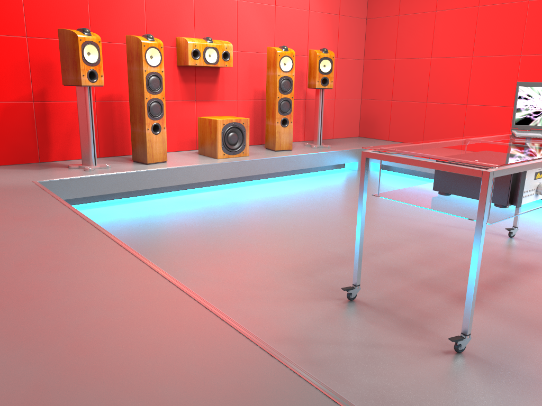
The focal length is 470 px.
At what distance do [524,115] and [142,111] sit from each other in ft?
9.10

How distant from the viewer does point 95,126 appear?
4163 millimetres

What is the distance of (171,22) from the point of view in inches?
173

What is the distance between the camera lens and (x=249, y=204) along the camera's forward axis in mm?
3734

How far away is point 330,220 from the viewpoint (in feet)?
11.0

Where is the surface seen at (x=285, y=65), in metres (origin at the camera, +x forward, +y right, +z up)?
(4.70, 0.14, 1.38)

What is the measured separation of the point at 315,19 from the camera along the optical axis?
5.47 m

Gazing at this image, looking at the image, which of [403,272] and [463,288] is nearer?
[463,288]

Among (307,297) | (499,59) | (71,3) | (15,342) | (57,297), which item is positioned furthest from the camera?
(499,59)

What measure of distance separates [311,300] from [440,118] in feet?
13.0

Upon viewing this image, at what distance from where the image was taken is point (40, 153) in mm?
3927

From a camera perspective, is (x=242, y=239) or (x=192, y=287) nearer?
(x=192, y=287)

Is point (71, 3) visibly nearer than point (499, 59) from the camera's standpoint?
Yes

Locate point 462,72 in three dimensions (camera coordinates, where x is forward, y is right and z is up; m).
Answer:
(5.09, 2.08, 1.42)

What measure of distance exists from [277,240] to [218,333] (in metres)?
1.58

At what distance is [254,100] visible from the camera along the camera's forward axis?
17.0 ft

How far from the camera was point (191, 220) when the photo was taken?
327 centimetres

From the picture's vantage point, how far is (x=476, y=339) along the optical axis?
71.1 inches

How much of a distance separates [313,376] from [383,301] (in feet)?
3.45

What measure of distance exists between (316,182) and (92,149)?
2.07 meters

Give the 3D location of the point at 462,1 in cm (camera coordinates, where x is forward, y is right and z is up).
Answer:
(498, 204, 214)

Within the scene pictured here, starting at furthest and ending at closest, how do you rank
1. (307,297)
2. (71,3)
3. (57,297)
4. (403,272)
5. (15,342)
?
(71,3) > (403,272) > (307,297) > (57,297) > (15,342)

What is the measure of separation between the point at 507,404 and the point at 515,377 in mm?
170
